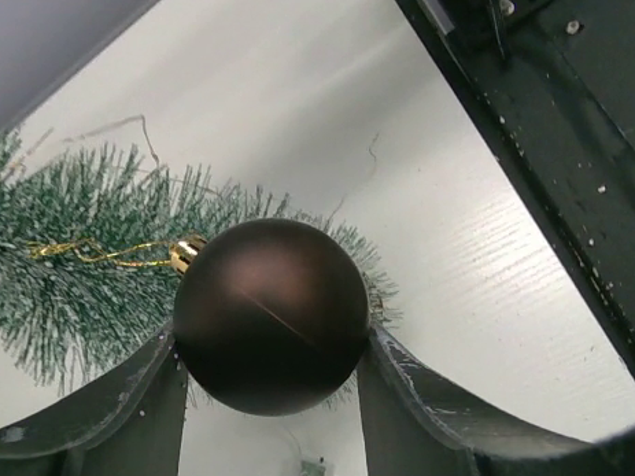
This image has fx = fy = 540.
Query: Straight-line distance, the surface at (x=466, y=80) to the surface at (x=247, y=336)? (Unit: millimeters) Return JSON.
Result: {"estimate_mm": 396}
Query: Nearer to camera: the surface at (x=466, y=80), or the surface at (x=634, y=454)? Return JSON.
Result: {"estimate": "surface at (x=634, y=454)"}
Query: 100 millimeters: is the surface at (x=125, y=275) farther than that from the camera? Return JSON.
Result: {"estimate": true}
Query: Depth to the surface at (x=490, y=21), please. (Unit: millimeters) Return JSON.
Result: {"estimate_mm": 444}
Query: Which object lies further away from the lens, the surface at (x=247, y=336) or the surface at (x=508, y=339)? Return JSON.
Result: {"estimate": "surface at (x=508, y=339)"}
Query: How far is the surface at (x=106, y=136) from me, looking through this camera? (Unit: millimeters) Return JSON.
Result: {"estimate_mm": 649}
